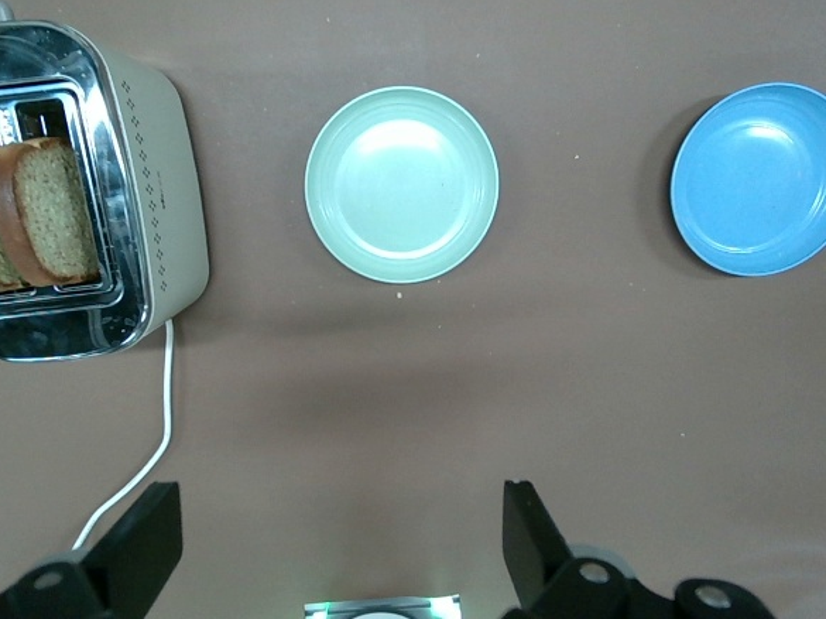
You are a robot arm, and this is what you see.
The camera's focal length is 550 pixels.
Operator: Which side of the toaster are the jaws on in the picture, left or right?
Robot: Right.
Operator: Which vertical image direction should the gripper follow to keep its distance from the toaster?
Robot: Down.
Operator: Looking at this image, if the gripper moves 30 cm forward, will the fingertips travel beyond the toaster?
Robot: Yes.
